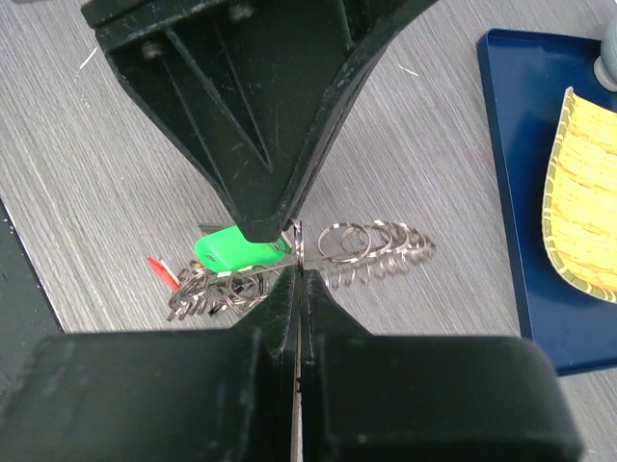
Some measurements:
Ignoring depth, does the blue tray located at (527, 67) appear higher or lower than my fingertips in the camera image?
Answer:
In the camera image, the blue tray located at (527, 67) appears higher than the fingertips.
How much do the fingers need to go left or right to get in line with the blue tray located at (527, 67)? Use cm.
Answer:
24.4 centimeters to the right, approximately.
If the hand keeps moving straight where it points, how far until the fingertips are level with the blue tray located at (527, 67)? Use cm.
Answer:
32.6 centimeters.
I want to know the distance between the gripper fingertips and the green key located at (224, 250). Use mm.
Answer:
My estimate: 36 millimeters.
